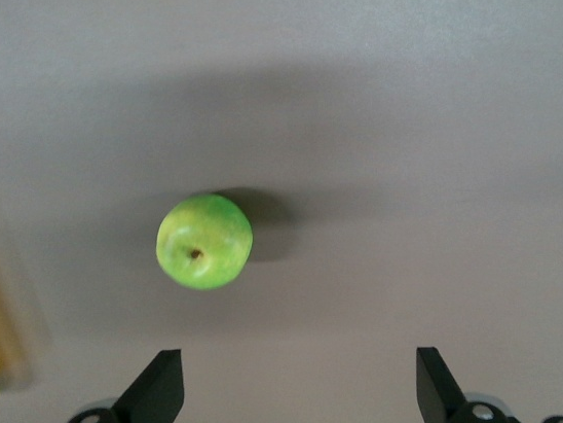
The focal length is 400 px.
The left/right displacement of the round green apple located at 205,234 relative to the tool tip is 0.086 metres left.
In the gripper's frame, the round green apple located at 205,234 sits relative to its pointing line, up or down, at 0.021 metres up.
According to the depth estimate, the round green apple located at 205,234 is 0.326 metres from the camera.
